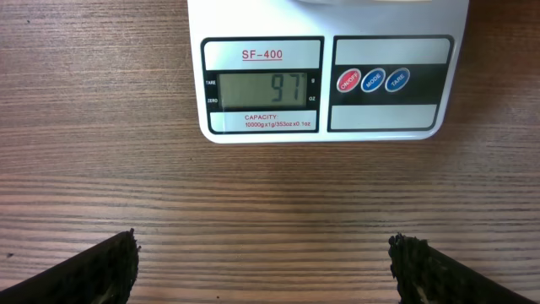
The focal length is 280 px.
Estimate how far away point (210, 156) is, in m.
0.191
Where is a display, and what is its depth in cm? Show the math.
Pixel: (265, 89)
Endpoints: (219, 90), (305, 89)
Size in the image = sqrt((305 - 219)^2 + (90 - 89)^2) = 86 px
Actual size: about 5.0 cm
Distance from the camera = focal length * actual size / size in the image = 280 * 5.0 / 86 = 16.3 cm
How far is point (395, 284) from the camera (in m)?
0.223
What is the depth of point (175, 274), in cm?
21.7
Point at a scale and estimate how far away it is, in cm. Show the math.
Pixel: (315, 72)
Endpoints: (194, 71), (454, 71)
Size in the image = 454 - 194 = 260 px
Actual size: about 15.1 cm
Distance from the camera = focal length * actual size / size in the image = 280 * 15.1 / 260 = 16.3 cm
